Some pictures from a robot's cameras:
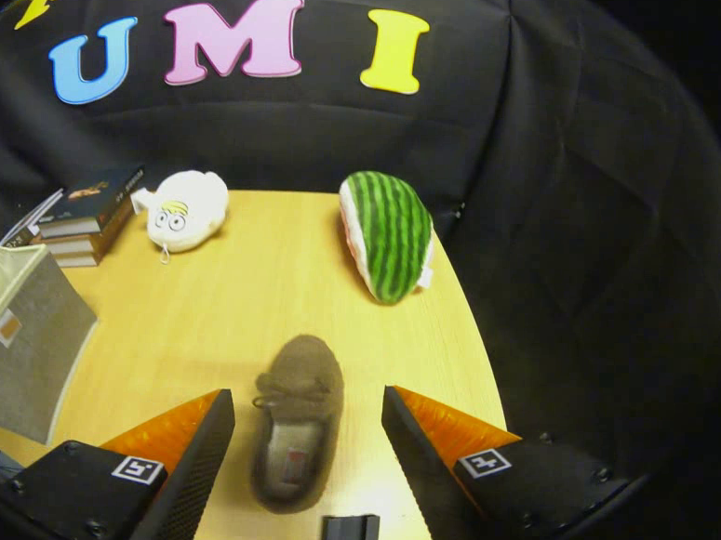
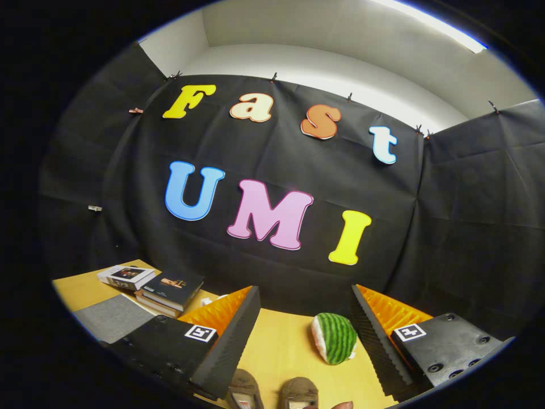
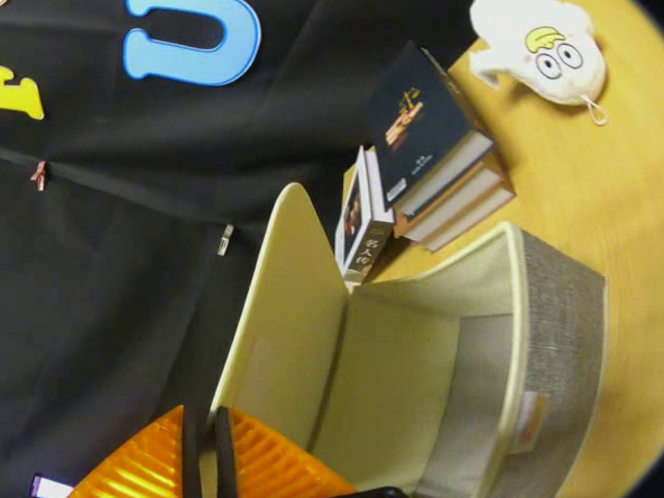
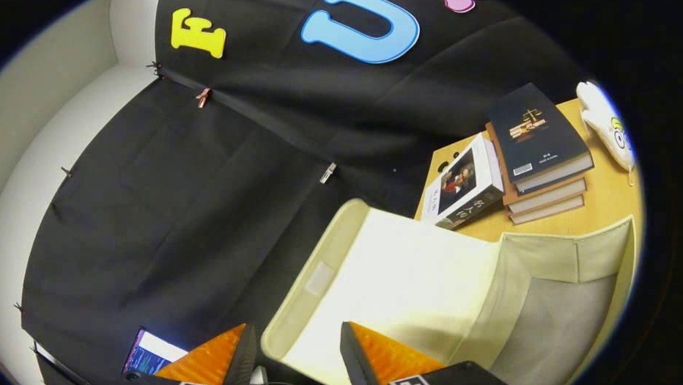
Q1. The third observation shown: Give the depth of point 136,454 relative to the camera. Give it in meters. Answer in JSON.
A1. {"value_m": 0.082}

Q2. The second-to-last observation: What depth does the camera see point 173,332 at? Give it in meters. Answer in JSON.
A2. {"value_m": 0.929}

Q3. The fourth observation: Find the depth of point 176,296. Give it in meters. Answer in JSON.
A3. {"value_m": 0.619}

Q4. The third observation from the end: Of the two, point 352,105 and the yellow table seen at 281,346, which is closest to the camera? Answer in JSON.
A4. {"value": "yellow table seen at 281,346"}

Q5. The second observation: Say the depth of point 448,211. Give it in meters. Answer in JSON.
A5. {"value_m": 0.594}

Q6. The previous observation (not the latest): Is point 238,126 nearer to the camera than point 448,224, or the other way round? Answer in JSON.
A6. {"value": "point 448,224"}

